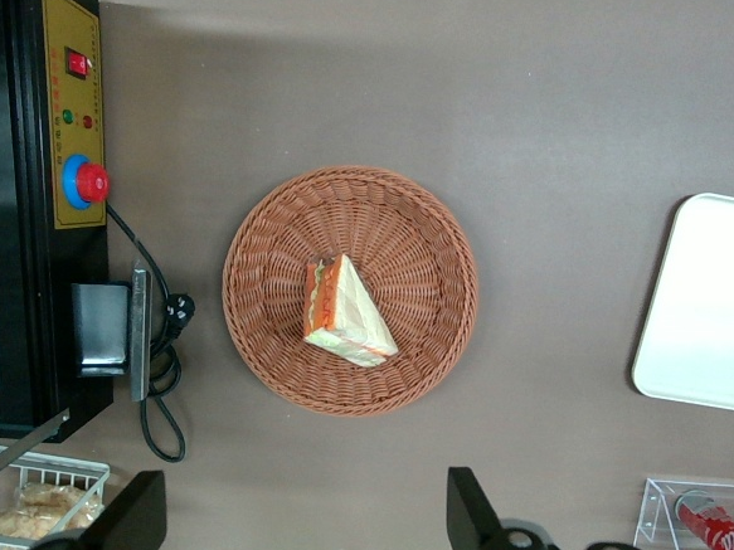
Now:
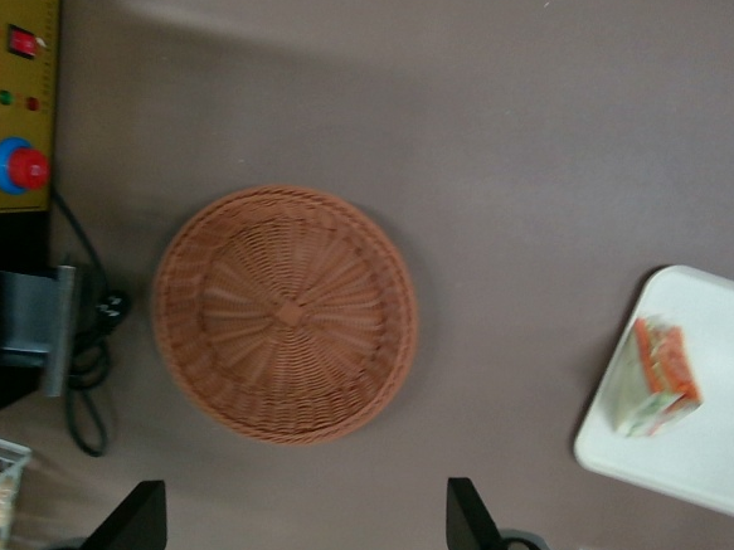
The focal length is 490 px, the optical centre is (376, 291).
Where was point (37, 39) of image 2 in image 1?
[86, 60]
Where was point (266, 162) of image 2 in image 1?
[310, 150]
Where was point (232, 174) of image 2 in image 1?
[279, 166]
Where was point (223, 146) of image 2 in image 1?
[267, 140]
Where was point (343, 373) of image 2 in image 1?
[408, 340]
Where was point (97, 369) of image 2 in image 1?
[167, 374]
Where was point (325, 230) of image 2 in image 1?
[376, 206]
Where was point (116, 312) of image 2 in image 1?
[183, 314]
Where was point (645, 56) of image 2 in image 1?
[647, 5]
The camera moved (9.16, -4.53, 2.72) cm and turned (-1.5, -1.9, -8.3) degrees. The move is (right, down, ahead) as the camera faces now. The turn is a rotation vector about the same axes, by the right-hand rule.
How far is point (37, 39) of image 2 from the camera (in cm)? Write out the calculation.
In image 1: (86, 60)
Lens distortion: small
With the camera's turn undone = (86, 60) rotated by (1.5, 1.9, 8.3) degrees = (141, 10)
Shift in x = 141 - 37 = 104 px
Pixels from centre = 141 - 376 = -235 px
Depth = (focal length × move right - pixels from centre × move ahead) / shift = (490 × 9.16 - (-235) × 2.72) / 104 = (4488.4 - (-639.2)) / 104 = 5127.6 / 104 = 49.3 cm
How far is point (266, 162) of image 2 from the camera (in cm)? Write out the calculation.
In image 1: (310, 150)
Lens distortion: small
With the camera's turn undone = (310, 150) rotated by (1.5, 1.9, 8.3) degrees = (348, 130)
Shift in x = 348 - 266 = 82 px
Pixels from centre = 348 - 376 = -28 px
Depth = (focal length × move right - pixels from centre × move ahead) / shift = (490 × 9.16 - (-28) × 2.72) / 82 = (4488.4 - (-76.16)) / 82 = 4564.56 / 82 = 55.7 cm
